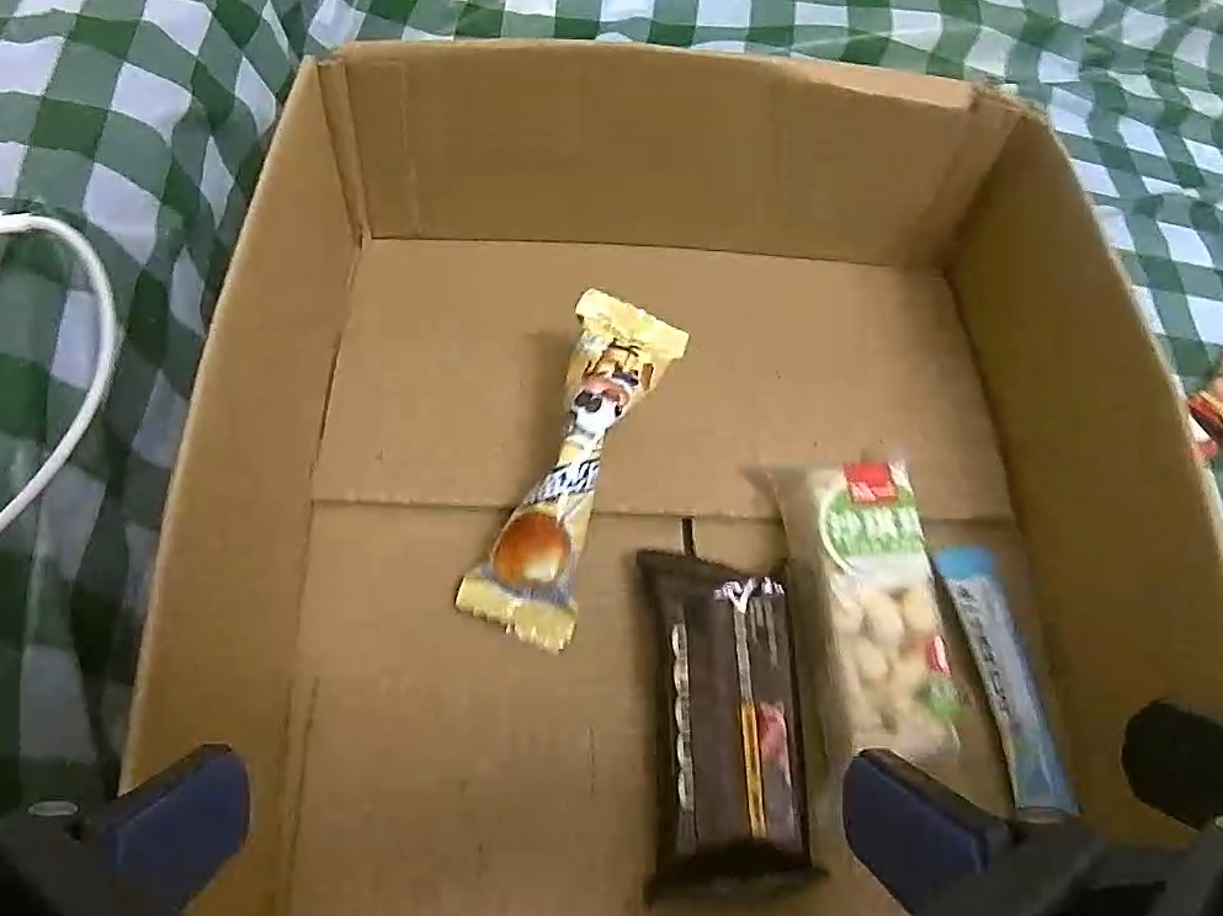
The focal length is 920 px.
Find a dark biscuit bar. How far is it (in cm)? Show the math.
Pixel: (730, 719)
Edge pixels: (654, 724), (802, 719)
Size in the image = sqrt((802 - 654)^2 + (724 - 719)^2) = 148 px
Real size: about 4.5 cm
Depth = focal length * real size / size in the image = 920 * 4.5 / 148 = 28.0 cm
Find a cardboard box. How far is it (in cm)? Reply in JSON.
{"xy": [234, 399], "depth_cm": 23.8}
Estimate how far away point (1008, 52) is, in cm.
46.5
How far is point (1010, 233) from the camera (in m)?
0.31
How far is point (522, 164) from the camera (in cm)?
33.7
